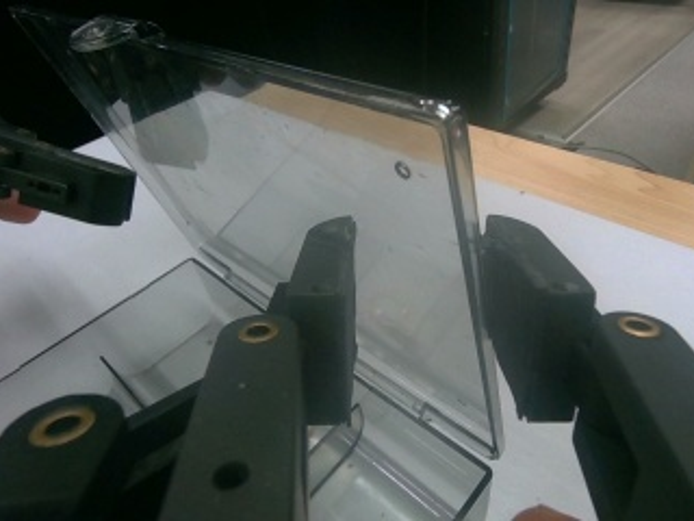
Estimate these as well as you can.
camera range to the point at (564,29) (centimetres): 165.2
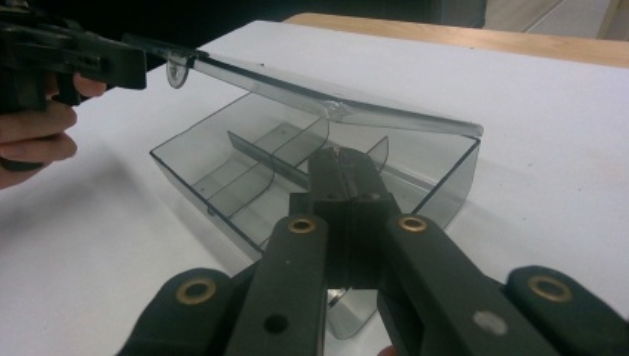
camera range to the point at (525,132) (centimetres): 23.5
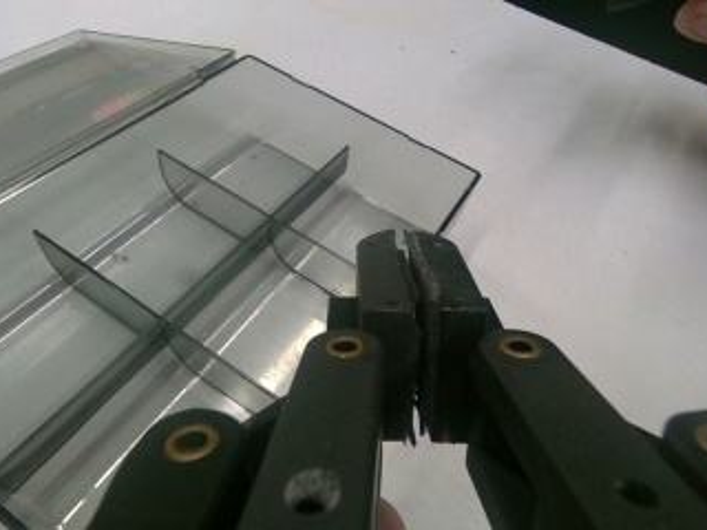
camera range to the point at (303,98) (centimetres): 22.4
